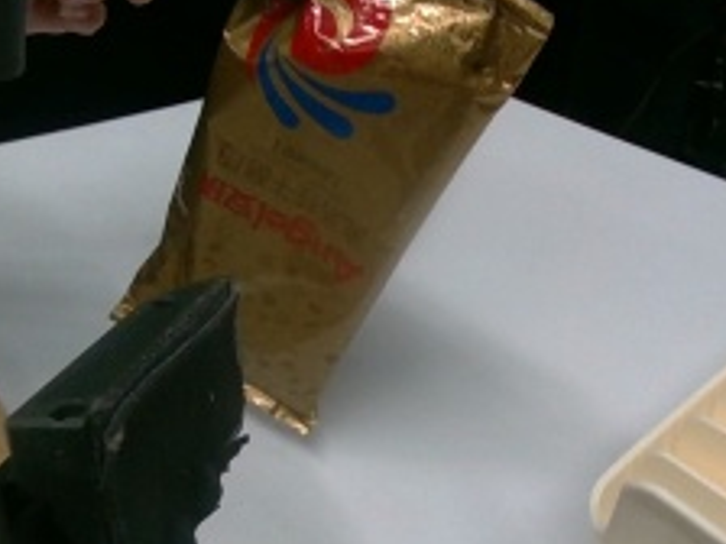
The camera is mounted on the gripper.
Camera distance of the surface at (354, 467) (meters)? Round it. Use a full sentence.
From the viewpoint of this photo, the surface at (354, 467) is 0.30 m away.
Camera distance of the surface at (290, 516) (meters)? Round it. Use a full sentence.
From the viewpoint of this photo, the surface at (290, 516) is 0.28 m away.
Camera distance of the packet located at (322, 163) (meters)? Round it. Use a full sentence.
From the viewpoint of this photo, the packet located at (322, 163) is 0.23 m away.
